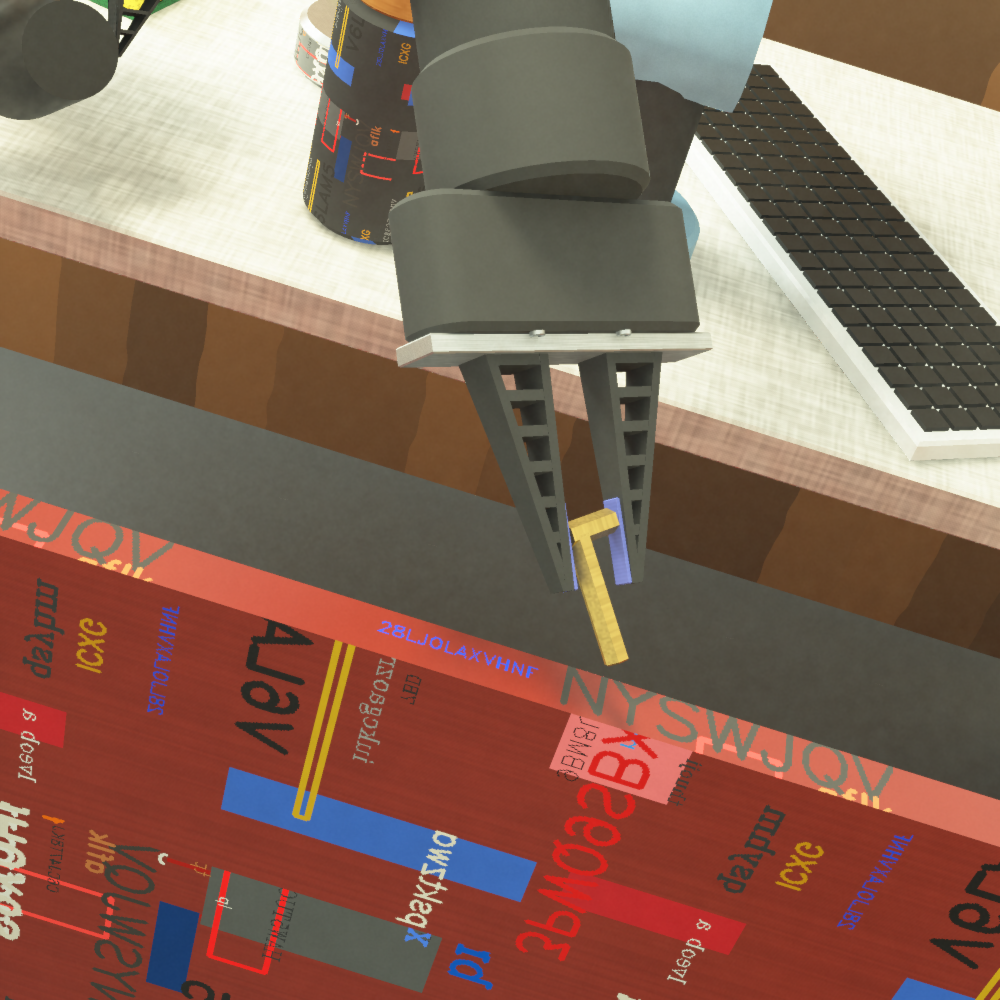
[request] In this picture, how far from the camera is the keyboard near (855, 270)? No need to be exact.
[reply] 100 centimeters.
[request] What distance separates pixel (929, 321) from the hex key near (595, 582)? No need to be exact.
[reply] 54 centimeters.
[request] Pixel (325, 33) vs the hex key near (595, 582), which is nearer the lens?
[reply] The hex key near (595, 582).
[request] Camera distance of the cup near (52, 56)? No need to be exact.
[reply] 77 centimeters.
